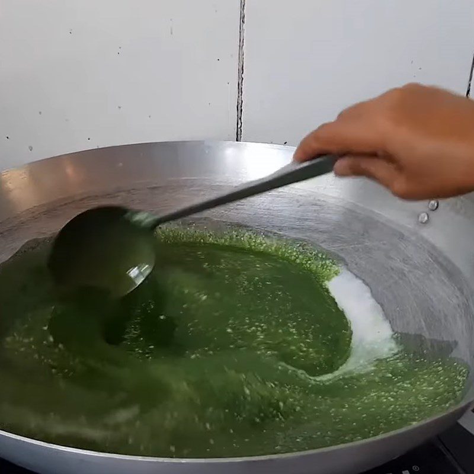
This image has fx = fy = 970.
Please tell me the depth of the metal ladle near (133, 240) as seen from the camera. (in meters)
~0.870 meters
